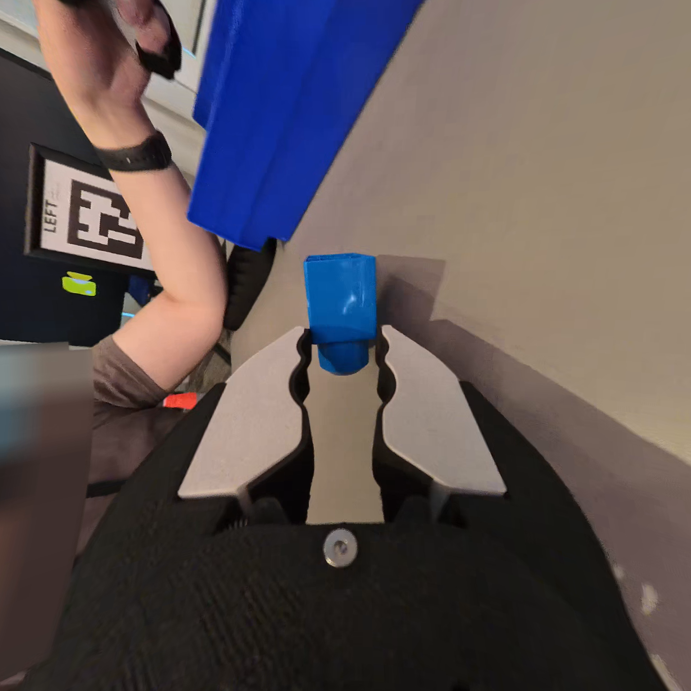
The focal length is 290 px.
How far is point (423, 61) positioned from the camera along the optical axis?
0.612 feet

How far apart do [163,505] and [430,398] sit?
7.1cm

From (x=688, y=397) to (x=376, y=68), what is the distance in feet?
0.88

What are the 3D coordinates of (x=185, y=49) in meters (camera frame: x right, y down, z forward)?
(-1.069, -1.985, 1.941)

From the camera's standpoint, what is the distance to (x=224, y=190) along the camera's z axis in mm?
252

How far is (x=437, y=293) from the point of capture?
6.09 inches

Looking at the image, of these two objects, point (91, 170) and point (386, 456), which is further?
point (91, 170)

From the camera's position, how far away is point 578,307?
0.343 feet

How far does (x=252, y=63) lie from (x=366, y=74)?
8.4 cm

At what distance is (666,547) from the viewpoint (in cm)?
8.1

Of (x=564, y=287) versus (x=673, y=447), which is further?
(x=564, y=287)

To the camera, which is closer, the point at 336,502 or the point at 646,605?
the point at 646,605

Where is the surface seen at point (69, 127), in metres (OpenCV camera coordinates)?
(-0.960, -0.758, 1.010)

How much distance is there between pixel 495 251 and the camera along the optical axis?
13.2 centimetres

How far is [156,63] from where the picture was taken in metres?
0.23

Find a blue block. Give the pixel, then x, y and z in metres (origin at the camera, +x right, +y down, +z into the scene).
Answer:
(340,299), at (-0.002, -0.021, 0.129)

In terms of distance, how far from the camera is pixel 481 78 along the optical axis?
0.491 feet

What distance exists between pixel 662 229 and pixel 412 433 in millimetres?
101

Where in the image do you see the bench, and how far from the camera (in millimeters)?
[523, 187], 126 millimeters
